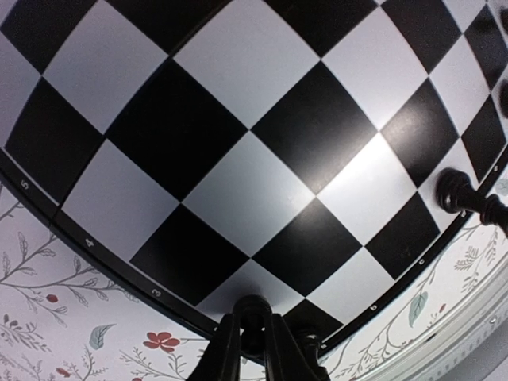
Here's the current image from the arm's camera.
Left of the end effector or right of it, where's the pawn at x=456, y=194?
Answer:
right
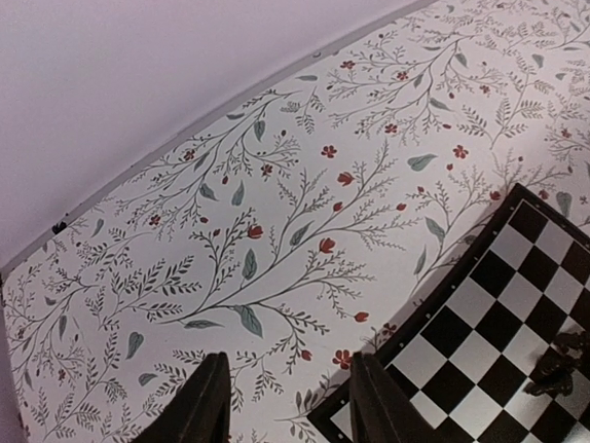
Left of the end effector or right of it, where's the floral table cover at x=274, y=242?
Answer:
left
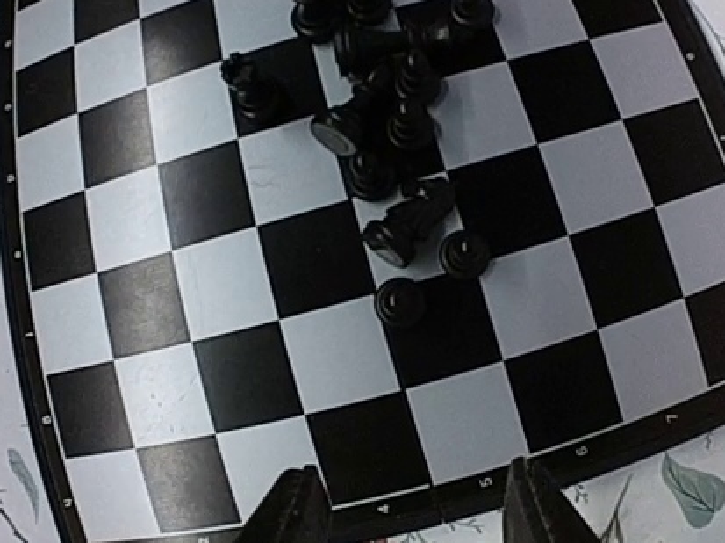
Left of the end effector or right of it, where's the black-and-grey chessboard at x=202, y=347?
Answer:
left
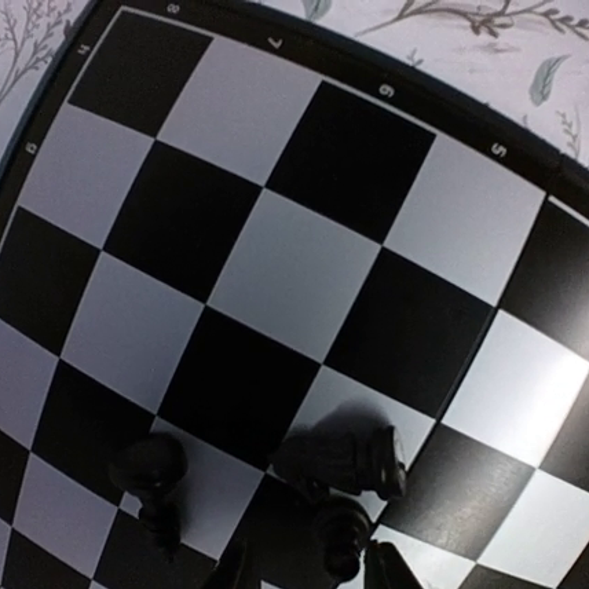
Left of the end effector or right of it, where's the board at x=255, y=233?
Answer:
left
